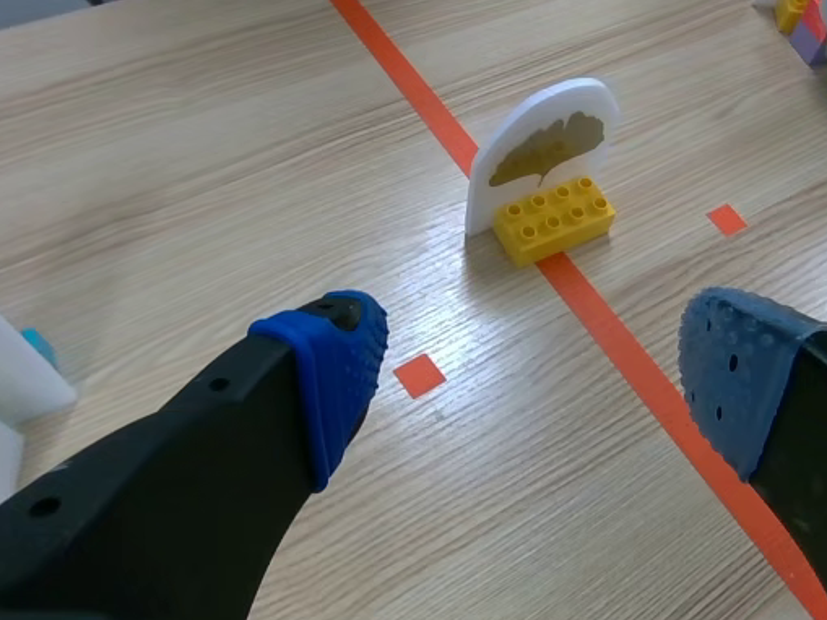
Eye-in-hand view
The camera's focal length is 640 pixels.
Could you estimate how far the yellow brick located at (x=551, y=221) is from the camera in cm? Answer in JSON.
=> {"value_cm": 36.5}
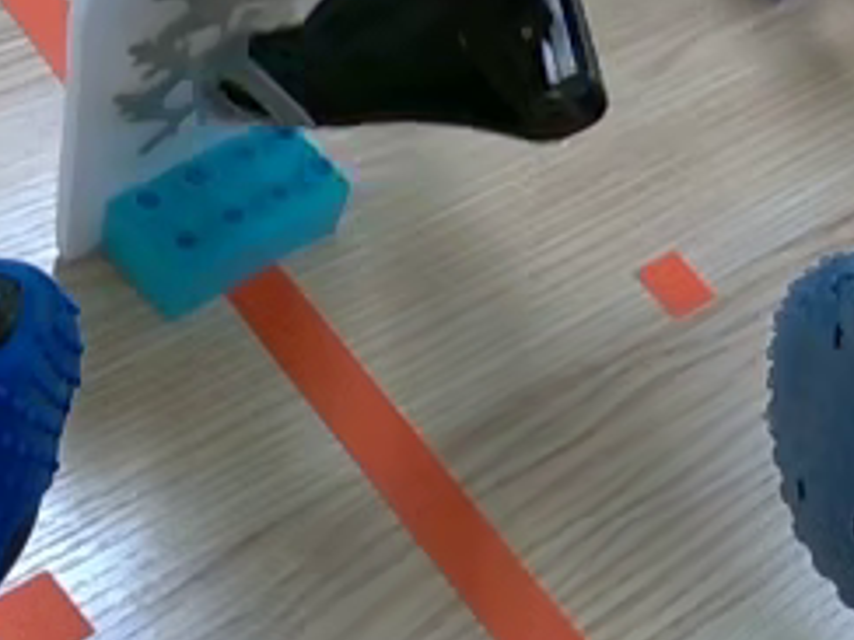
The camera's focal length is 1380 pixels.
Could you estimate how far the small blue brick is from the camera in cm? Answer in JSON.
=> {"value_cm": 38.5}
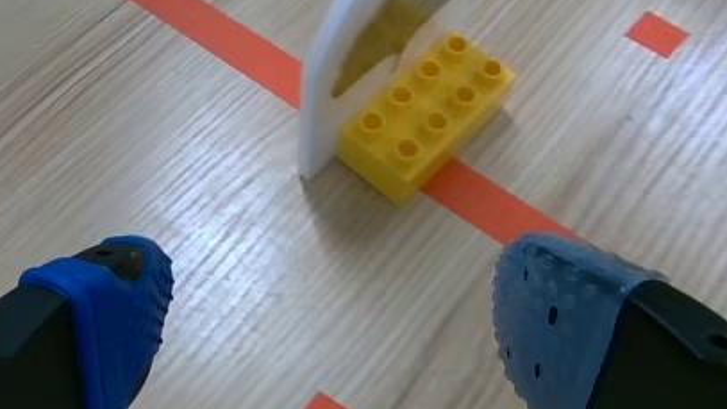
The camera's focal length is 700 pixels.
Could you estimate how far the yellow brick is from the camera in cm? Answer in JSON.
=> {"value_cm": 25.7}
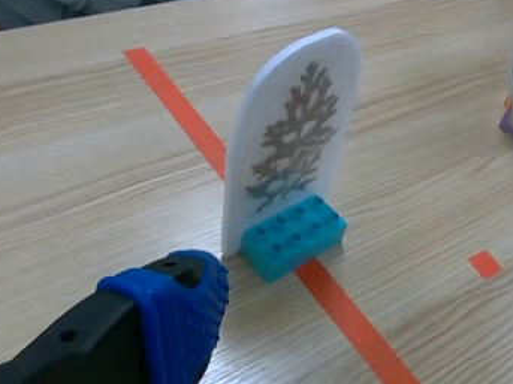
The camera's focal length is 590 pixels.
Could you estimate how far the fern card located at (x=286, y=150) is from the camera in cm? Answer in JSON.
=> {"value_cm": 34.0}
